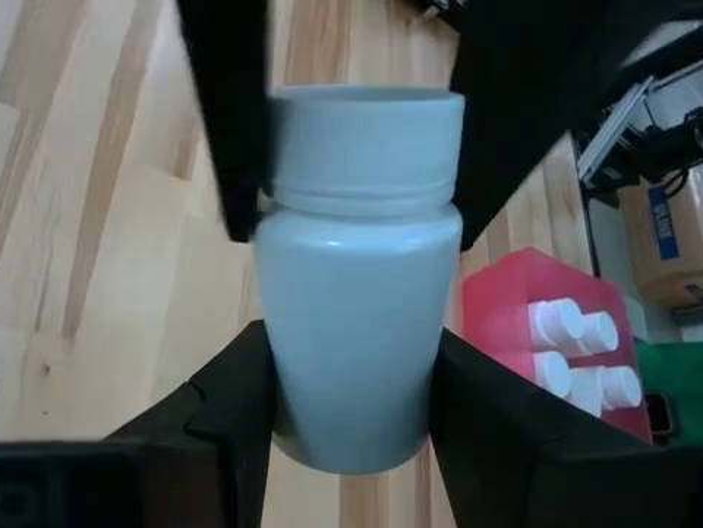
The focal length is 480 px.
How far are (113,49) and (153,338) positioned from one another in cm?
18.6

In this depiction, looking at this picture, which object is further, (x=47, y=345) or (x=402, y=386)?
(x=47, y=345)

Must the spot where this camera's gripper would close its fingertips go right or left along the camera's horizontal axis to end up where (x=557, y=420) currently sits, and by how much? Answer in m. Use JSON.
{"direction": "right", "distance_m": 0.027}

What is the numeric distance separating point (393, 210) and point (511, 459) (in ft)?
0.134

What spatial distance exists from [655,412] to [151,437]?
626 mm

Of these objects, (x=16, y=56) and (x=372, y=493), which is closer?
(x=16, y=56)

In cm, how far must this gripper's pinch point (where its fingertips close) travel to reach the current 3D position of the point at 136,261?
20.0

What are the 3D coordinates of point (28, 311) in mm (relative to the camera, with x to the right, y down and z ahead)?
(-161, 24, 222)

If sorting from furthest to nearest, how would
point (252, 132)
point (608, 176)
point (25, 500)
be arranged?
point (608, 176) > point (252, 132) > point (25, 500)

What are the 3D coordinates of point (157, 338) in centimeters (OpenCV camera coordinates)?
(-11.0, 4.2, 26.0)

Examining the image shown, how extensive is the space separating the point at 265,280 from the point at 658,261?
11.786 ft

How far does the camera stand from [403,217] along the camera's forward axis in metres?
0.078

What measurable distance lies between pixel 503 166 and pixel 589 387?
15.23 inches

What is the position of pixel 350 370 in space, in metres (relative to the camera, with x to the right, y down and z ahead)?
(0.000, 0.019, 0.085)

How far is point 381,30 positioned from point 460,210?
457 millimetres

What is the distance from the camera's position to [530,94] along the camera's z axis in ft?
0.265

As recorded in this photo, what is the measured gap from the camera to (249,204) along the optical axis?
80mm

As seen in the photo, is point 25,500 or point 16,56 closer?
point 25,500

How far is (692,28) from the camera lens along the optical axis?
2.051ft

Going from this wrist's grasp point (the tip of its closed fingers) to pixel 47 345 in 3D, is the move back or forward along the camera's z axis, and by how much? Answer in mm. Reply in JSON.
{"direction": "forward", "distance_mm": 114}

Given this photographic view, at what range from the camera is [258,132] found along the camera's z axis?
0.236 ft

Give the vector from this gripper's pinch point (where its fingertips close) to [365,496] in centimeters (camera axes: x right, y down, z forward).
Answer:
(0.8, 13.8, 21.2)

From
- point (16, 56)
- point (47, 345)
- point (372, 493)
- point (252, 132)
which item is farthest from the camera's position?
point (372, 493)

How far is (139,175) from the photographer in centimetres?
28.0

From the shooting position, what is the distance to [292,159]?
2.95 inches

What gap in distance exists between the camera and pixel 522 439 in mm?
67

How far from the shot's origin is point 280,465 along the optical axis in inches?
11.32
